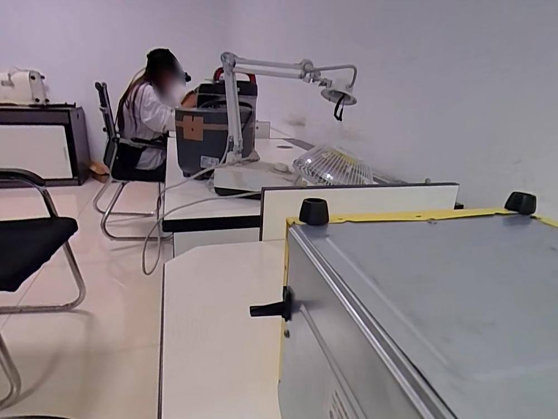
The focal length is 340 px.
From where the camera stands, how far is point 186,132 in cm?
92.9

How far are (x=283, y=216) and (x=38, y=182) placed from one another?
1.317 m

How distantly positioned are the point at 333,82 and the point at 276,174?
9.26 inches

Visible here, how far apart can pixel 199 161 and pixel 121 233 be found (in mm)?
1856

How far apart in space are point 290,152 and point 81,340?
49.20 inches

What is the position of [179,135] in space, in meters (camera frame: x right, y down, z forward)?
(-0.280, -0.208, 0.969)

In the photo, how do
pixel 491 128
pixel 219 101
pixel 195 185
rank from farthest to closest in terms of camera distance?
pixel 491 128
pixel 219 101
pixel 195 185

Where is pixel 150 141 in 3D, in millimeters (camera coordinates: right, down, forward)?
(-842, -448, 2254)

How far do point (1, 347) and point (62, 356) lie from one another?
0.400m

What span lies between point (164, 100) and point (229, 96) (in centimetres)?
187.2

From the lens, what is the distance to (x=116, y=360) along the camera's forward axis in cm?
139.6

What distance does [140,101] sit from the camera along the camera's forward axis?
2160 mm

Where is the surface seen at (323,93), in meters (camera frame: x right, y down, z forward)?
(0.097, -0.255, 0.753)

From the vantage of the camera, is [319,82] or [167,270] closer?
[167,270]

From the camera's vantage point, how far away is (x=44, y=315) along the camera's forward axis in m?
1.584

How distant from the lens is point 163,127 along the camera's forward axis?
214.3cm

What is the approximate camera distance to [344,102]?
78.1 centimetres

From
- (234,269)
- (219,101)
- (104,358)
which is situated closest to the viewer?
(234,269)

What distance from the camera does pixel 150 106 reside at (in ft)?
7.056

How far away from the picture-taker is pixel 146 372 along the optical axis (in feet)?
4.426

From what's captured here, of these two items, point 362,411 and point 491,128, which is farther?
point 491,128

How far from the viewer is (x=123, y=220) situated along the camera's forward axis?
2703 millimetres

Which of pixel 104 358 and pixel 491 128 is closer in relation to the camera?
pixel 491 128
